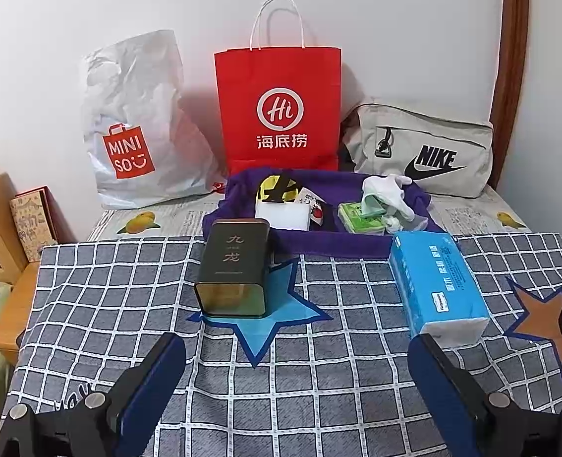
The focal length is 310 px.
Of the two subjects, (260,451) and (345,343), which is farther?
(345,343)

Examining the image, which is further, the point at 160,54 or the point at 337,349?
the point at 160,54

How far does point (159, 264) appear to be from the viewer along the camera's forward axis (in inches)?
16.57

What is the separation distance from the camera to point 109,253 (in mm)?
435

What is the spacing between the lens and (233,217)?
0.461 metres

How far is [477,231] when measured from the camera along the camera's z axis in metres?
0.488

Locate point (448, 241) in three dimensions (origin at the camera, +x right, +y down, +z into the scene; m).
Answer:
(0.226, 0.015, 0.368)

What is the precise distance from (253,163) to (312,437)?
50.1cm

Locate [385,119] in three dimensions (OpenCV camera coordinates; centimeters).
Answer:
(20.7, -22.4, 56.3)

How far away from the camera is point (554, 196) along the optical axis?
516 millimetres

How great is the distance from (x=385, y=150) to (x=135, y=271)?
502 millimetres

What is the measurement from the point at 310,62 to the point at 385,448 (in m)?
0.572

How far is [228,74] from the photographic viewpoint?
50.0 centimetres

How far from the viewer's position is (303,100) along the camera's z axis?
52.8 centimetres

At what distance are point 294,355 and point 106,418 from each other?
27.1 centimetres

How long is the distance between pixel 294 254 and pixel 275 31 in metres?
0.477

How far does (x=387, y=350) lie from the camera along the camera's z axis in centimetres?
30.7

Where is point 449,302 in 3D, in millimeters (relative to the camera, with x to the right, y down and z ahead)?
(182, 78, 287)

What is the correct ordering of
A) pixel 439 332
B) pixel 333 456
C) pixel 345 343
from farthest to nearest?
pixel 345 343 > pixel 439 332 > pixel 333 456

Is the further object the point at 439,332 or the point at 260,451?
the point at 439,332

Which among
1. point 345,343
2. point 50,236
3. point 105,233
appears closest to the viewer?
point 345,343

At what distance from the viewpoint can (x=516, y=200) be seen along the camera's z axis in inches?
26.08

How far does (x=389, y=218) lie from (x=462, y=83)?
50.4 cm
